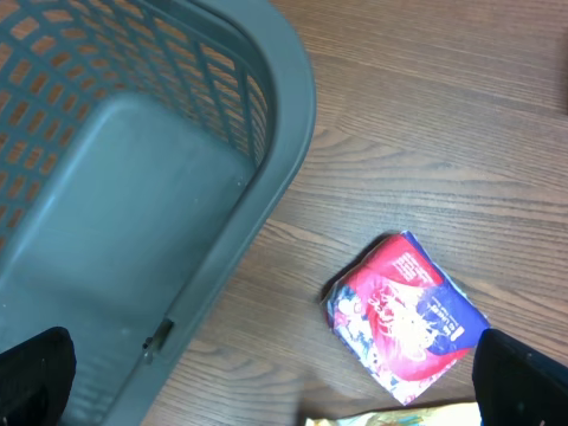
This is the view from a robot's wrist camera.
1. Can you work out the 3D position of the packet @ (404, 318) relative to the camera? Please use x right, y down, z forward and give the numbers in inches.
(5.3, 4.1, 14.8)
